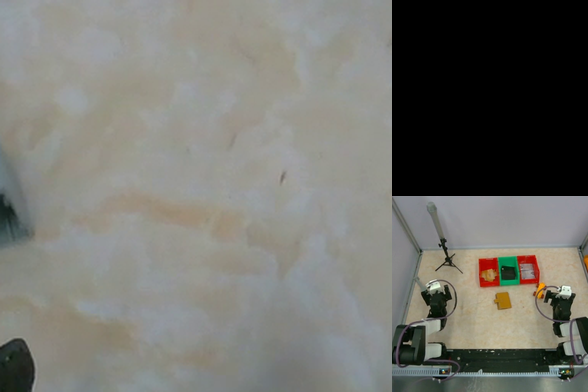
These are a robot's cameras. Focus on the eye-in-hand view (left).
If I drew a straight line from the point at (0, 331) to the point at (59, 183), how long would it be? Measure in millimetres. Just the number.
61

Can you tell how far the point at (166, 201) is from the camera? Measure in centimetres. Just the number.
24.7

